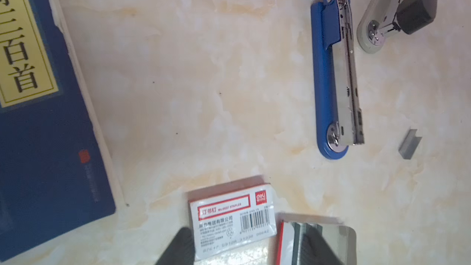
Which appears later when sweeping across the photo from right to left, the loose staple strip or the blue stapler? the blue stapler
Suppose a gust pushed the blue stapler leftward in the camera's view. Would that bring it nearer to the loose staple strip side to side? no
